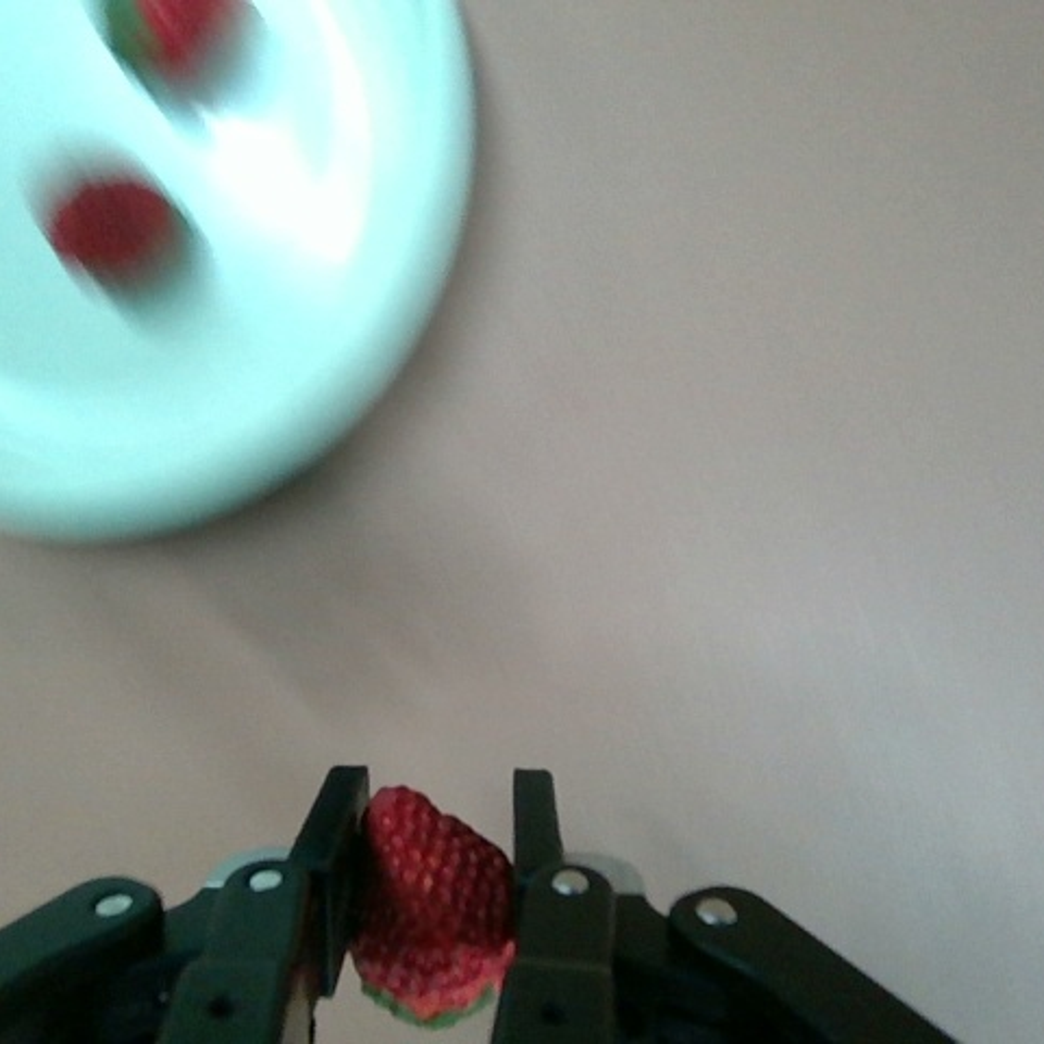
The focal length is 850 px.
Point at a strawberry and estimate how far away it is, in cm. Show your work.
Position in the image: (164, 38)
Opposite edges: (109, 42), (216, 42)
Apparent span = 216 − 109 = 107 px
Real span ≈ 2.5 cm
Depth = focal length × real span / apparent span = 850 × 2.5 / 107 = 19.9 cm
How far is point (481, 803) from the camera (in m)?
0.23
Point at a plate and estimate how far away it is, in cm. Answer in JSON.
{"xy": [22, 401], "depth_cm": 22.4}
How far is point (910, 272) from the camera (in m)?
0.21
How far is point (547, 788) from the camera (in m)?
0.15
